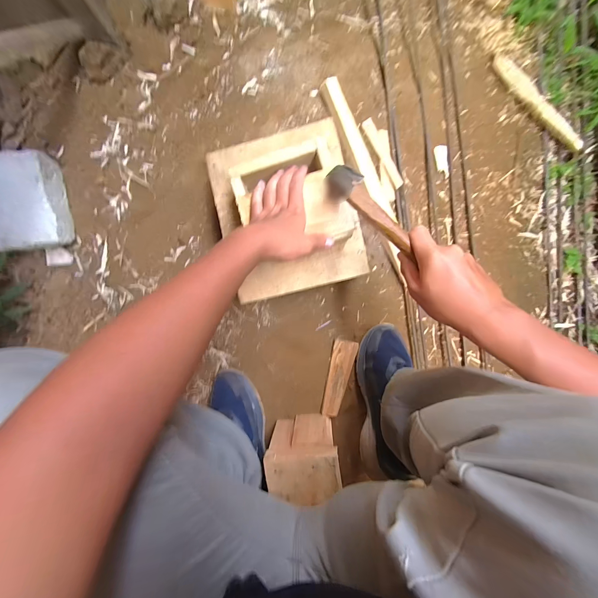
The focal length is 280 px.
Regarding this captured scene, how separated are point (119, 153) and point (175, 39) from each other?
0.291 m

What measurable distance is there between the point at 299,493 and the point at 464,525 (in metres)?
0.357

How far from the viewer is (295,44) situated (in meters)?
0.581

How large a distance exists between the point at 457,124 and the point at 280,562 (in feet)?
2.840

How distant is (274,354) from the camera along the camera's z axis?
0.584 metres

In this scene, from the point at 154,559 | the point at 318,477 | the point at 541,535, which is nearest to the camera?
the point at 541,535

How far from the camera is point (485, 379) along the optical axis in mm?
271

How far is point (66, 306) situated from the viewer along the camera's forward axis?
0.642 metres

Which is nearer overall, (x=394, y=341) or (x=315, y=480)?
(x=315, y=480)

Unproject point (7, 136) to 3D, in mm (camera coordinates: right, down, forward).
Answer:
(-676, -378, 653)

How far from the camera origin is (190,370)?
0.776ft

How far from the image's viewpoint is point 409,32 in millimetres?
672

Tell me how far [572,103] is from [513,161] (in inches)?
7.78

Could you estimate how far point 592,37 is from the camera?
65.3cm

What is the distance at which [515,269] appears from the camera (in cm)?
64.2

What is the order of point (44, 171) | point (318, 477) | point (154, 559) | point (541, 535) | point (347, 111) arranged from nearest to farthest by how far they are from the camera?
point (541, 535) < point (154, 559) < point (318, 477) < point (347, 111) < point (44, 171)

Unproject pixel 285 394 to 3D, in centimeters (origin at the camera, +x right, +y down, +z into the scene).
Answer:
(-2.8, 19.7, 57.7)

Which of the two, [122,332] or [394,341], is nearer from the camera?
[122,332]

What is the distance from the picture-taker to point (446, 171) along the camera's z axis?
0.641 meters

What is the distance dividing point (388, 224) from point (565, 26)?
2.781 ft

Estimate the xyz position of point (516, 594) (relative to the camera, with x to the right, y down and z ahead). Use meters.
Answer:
(0.092, 0.125, 0.119)

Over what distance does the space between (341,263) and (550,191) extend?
591mm

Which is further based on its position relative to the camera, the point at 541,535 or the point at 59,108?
the point at 59,108
